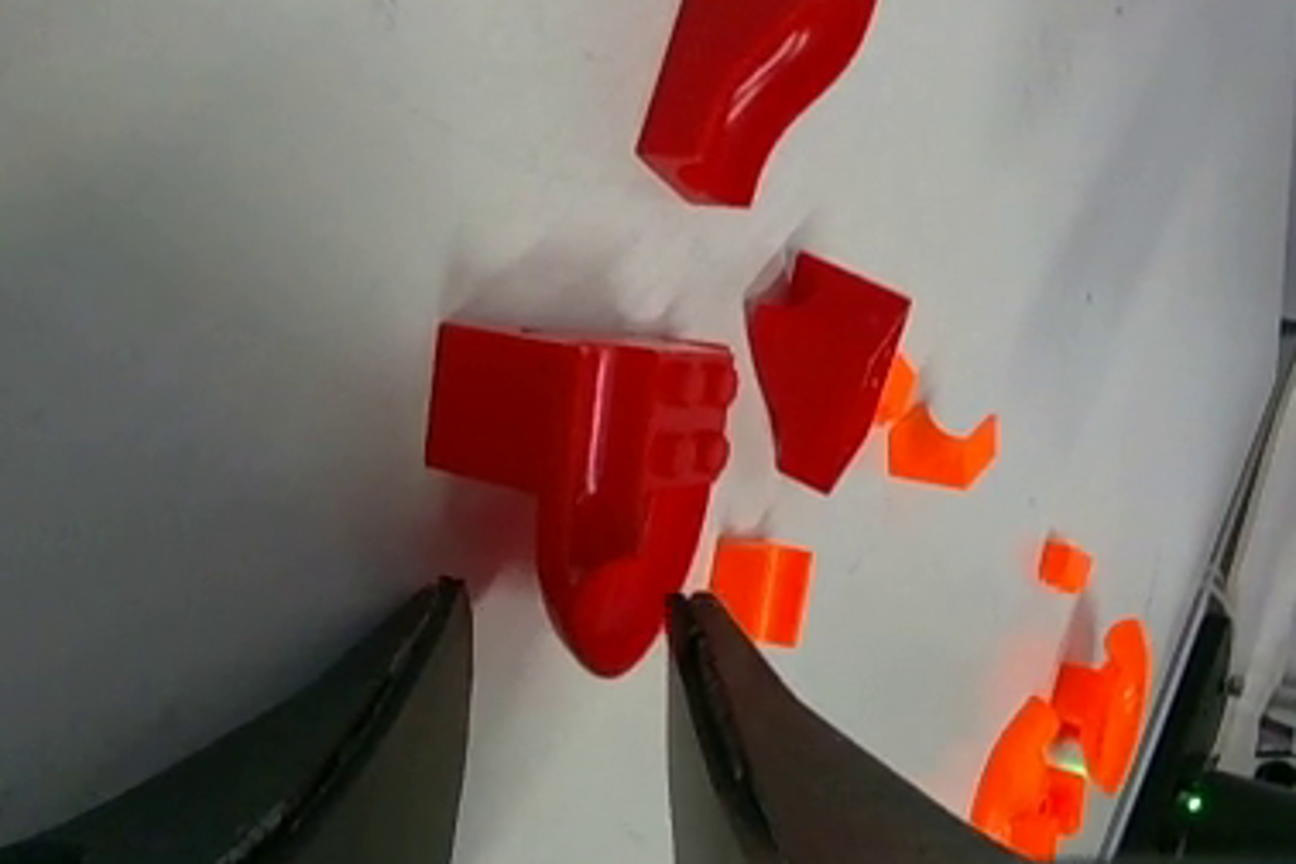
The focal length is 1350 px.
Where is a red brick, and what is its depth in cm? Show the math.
Pixel: (584, 461)
Opposite edges: (562, 639), (587, 338)
Span in the image = sqrt((587 - 562)^2 + (639 - 338)^2) = 302 px
Actual span ≈ 3.4 cm
Distance = focal length * actual span / span in the image = 1350 * 3.4 / 302 = 15.2 cm
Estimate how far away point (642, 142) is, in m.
0.17
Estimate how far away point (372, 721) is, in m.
0.10
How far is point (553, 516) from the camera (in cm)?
14.0
